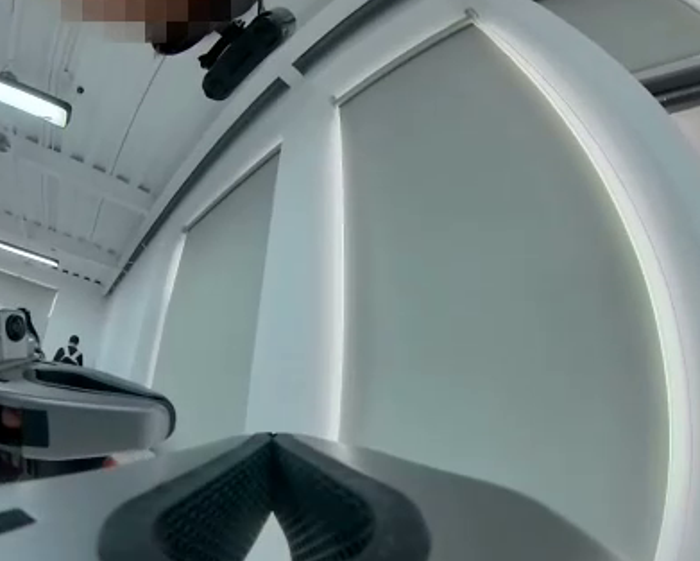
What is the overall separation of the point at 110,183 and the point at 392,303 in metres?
2.352

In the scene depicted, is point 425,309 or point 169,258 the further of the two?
point 169,258

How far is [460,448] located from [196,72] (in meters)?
1.945

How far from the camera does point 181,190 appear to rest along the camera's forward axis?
1754mm

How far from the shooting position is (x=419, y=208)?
0.778 meters

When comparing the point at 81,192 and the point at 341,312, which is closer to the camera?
the point at 341,312

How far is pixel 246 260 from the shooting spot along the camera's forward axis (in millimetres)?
1176

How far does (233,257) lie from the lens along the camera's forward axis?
1.270 metres

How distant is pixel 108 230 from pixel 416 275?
3077mm

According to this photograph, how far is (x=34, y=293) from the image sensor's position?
7.660 ft

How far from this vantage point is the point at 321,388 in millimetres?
677

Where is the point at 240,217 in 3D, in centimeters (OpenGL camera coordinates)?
(-57.8, 34.9, -135.9)

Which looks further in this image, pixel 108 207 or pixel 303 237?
pixel 108 207

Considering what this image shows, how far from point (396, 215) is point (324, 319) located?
14.69 inches

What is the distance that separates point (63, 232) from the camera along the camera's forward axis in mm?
1971

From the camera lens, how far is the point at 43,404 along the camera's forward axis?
5.8 centimetres

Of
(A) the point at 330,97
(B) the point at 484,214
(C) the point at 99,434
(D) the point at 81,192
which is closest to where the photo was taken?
(C) the point at 99,434

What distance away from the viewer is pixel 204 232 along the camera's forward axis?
5.275ft

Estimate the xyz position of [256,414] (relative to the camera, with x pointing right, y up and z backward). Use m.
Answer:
(-0.239, -0.369, -0.653)

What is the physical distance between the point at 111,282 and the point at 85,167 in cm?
210.8

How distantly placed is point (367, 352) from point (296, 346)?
0.192 m

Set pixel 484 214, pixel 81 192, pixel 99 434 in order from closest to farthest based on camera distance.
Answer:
pixel 99 434
pixel 484 214
pixel 81 192

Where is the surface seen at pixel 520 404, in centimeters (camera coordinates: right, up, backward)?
(33.9, -22.8, -48.1)
